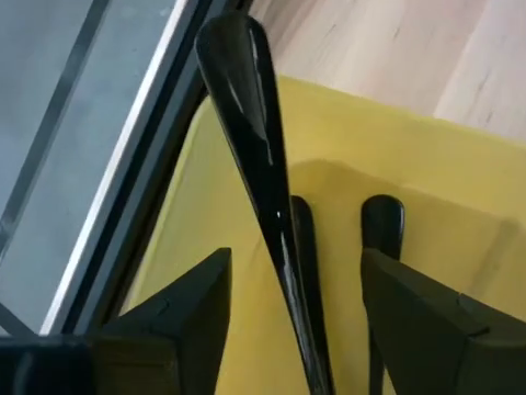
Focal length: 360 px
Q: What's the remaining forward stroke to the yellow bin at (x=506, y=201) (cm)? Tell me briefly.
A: Roughly 2.6cm.
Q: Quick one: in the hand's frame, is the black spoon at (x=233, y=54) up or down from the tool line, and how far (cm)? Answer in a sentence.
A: The black spoon at (x=233, y=54) is 5.9cm up.
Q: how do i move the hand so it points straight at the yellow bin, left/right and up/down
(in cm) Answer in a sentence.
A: Go 7.9cm right and 1.1cm up.
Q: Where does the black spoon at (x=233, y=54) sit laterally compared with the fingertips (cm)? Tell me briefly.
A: Should be 1.8cm left.
